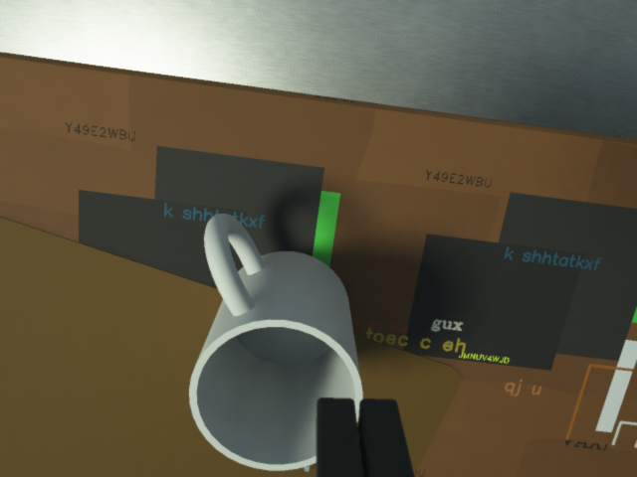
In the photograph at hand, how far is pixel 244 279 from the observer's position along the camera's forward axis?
0.840 ft

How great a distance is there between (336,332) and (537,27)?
1129mm

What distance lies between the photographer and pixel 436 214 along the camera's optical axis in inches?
10.91

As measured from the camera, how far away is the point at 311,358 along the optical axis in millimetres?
295

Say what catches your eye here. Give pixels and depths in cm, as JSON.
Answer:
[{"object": "mug", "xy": [271, 365], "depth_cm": 29.4}]

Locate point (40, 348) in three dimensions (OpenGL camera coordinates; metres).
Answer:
(-0.157, -0.062, -0.297)

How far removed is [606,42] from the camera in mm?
1130

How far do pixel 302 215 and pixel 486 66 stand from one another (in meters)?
1.010

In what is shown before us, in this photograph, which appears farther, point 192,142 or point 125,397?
point 125,397

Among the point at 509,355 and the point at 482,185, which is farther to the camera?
the point at 509,355

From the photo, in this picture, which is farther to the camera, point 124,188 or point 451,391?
point 451,391

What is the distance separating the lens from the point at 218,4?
1.103m

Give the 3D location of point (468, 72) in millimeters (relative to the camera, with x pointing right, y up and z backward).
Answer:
(327, 364, -1145)

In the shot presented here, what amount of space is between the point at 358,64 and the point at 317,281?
978 mm

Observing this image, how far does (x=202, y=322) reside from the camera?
0.293m

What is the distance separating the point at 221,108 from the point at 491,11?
1.033 m

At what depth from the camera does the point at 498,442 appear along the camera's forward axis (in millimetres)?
318

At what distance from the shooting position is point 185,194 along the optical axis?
0.273 meters
